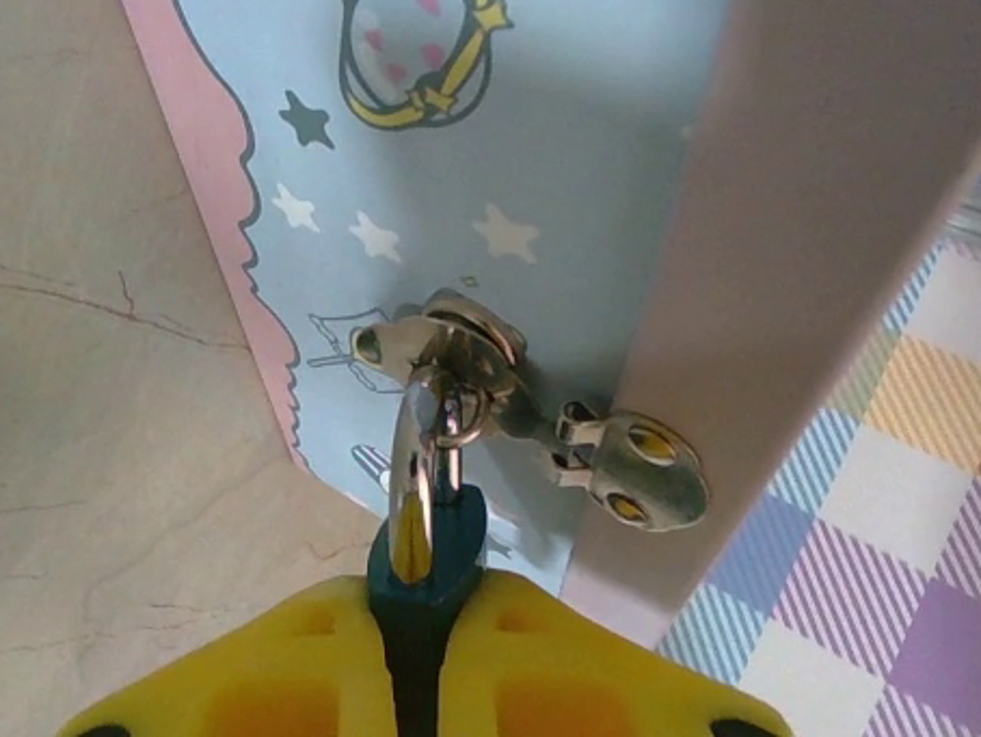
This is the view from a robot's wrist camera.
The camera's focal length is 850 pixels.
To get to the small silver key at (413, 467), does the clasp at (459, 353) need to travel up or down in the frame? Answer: Down.
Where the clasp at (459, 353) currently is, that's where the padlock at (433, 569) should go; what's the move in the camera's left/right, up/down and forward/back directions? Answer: Right: 0.3 cm / up: 2.1 cm / forward: 0.2 cm.
